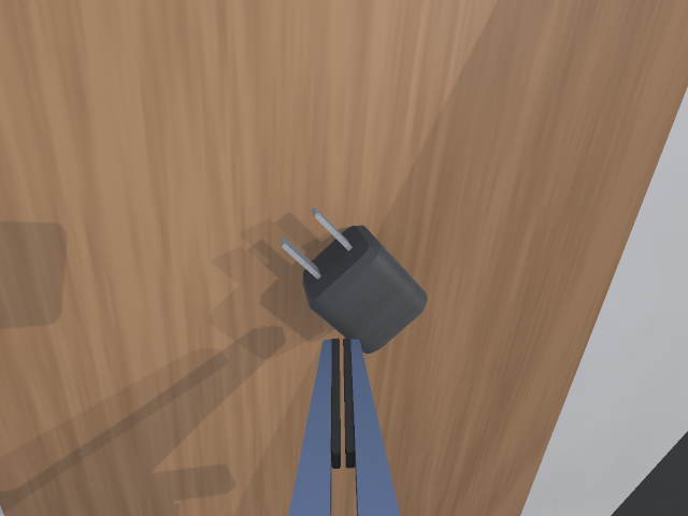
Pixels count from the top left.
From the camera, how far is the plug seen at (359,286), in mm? Roughly 106 mm from the viewpoint.
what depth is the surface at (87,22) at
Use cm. Close to 9.0 cm.
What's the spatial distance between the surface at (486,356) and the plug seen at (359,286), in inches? It's about 3.6 in.
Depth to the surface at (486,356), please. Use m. Close to 0.165 m.
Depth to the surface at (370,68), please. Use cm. Approximately 10.9 cm.
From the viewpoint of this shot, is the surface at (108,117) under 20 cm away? yes
